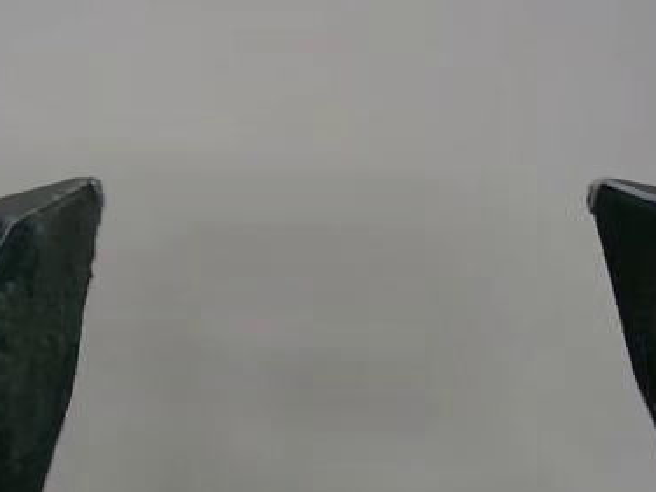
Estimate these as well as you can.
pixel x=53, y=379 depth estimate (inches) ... 3.0
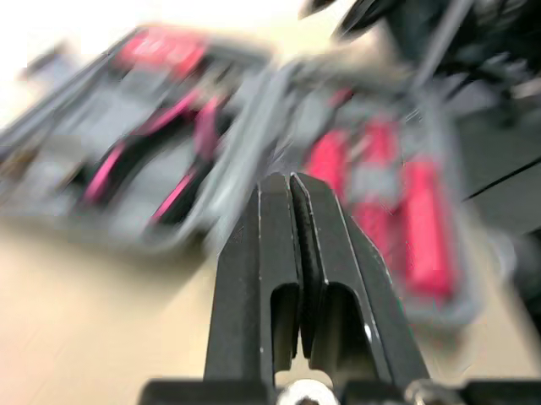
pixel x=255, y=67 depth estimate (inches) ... 10.8
